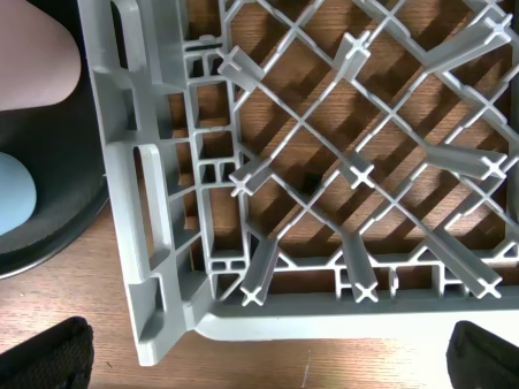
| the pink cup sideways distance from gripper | 12.9 cm left |
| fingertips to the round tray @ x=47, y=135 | 25.0 cm |
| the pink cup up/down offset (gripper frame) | 5.9 cm up |
